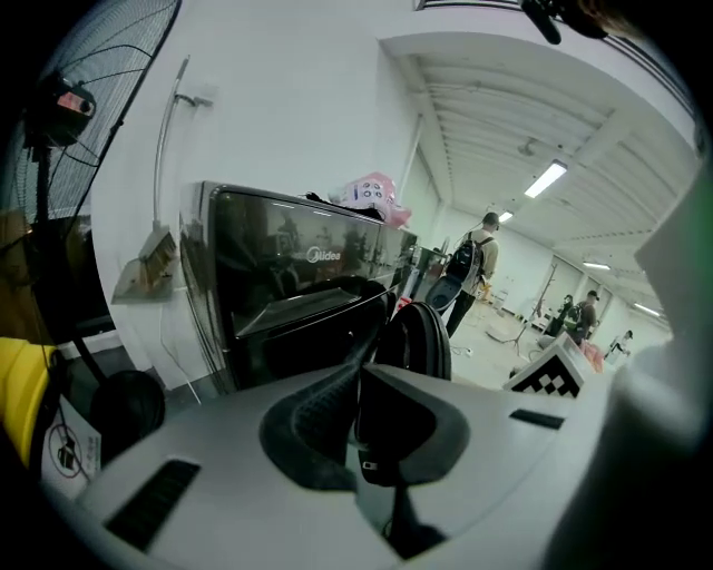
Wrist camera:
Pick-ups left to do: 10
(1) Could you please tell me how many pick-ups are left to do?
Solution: 10 pick-ups
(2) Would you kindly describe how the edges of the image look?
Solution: The corners are dark and the view is curved, as with a fisheye lens.
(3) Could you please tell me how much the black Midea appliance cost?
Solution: I'm afraid the photo can't show what the appliance cost.
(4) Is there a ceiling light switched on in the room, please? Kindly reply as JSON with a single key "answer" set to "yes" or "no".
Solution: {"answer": "yes"}
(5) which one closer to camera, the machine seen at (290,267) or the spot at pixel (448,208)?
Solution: machine seen at (290,267)
